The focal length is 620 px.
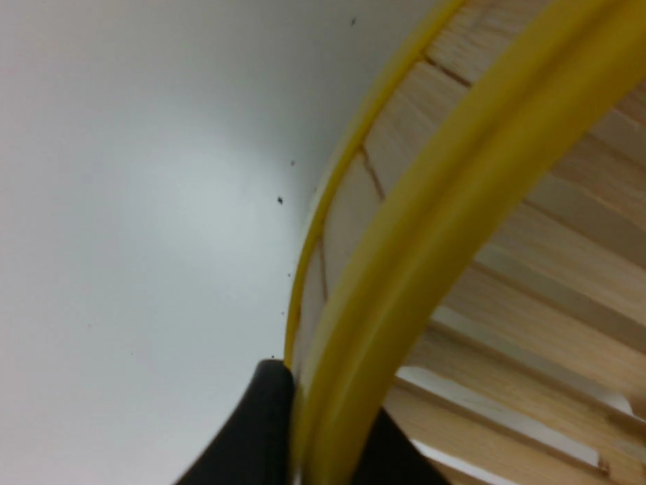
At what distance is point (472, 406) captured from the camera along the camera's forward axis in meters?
0.16

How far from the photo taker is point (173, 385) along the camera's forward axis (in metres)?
0.21

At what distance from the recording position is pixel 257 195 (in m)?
0.18

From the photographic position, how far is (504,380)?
154 mm

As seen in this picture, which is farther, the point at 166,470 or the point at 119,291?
the point at 166,470

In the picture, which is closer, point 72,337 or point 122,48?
point 122,48

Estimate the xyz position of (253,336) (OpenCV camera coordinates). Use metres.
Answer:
(-0.023, 0.030, 0.200)

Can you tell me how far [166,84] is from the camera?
16.5cm

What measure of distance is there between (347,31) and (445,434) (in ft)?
0.35

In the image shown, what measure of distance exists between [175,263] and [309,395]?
118 mm

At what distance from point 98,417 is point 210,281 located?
6.6 cm

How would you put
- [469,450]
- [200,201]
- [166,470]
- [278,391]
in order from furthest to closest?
[166,470] → [200,201] → [469,450] → [278,391]

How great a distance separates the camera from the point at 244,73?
0.544ft

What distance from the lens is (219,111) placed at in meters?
0.17

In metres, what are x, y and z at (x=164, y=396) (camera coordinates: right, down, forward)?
(-0.054, 0.052, 0.208)

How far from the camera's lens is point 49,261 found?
0.18m

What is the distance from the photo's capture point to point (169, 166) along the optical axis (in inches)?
6.89

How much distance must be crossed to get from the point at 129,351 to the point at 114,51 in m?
0.09

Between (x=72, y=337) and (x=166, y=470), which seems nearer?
(x=72, y=337)

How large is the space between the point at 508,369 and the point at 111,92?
0.12m

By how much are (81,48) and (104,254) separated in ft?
0.20

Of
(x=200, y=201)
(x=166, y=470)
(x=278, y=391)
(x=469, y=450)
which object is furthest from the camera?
(x=166, y=470)

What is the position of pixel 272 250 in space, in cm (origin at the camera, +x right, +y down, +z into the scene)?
(-1.5, 0.3, 18.8)
